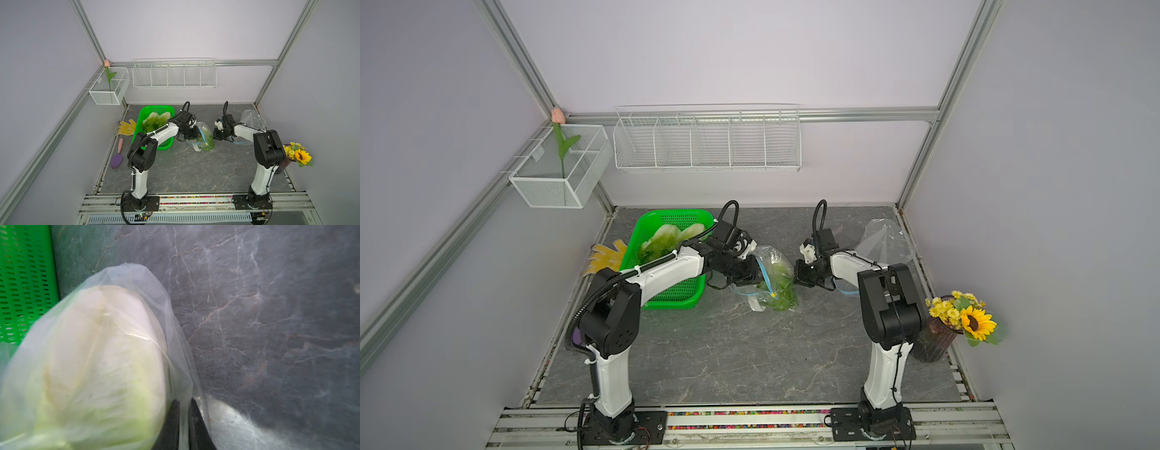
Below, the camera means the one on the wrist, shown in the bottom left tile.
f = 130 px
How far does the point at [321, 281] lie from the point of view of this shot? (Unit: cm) 6.1 cm
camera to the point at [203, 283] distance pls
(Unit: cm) 9.3 cm
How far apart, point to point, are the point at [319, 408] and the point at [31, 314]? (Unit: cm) 36.2 cm
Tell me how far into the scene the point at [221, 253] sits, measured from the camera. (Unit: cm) 8.3 cm
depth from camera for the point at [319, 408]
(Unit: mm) 69 mm
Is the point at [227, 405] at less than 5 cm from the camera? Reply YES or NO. NO
